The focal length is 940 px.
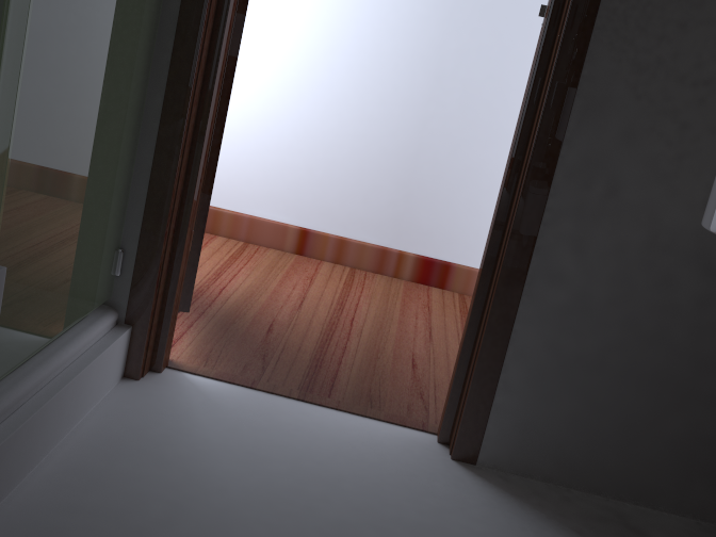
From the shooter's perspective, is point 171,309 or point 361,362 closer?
point 171,309

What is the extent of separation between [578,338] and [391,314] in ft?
3.82

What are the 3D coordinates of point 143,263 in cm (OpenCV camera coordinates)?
(-49, -1, 215)

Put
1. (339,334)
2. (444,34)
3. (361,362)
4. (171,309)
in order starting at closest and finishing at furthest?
(171,309) < (361,362) < (339,334) < (444,34)

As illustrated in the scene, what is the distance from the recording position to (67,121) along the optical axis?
1636 millimetres

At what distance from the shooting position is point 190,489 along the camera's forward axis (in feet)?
5.87

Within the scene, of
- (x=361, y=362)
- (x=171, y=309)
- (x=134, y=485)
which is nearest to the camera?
(x=134, y=485)

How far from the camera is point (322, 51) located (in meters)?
3.57

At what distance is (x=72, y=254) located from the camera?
1.83 m

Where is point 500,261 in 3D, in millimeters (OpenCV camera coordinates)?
(315, -16, 2108)

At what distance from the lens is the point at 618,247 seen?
2.06m

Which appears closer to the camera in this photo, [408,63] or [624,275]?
[624,275]

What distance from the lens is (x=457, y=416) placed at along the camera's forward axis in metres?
2.23

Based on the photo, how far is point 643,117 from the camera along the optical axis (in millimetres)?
1991

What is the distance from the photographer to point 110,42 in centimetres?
175

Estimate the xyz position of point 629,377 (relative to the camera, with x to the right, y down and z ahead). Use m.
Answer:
(0.60, 0.24, 2.12)

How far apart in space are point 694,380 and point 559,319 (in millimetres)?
321

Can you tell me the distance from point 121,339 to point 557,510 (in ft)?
3.37

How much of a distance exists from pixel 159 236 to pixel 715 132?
1.22m

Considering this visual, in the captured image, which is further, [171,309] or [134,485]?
[171,309]

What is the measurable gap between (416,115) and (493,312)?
163cm

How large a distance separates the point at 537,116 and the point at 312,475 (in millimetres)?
895

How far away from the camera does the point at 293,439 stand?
210 cm
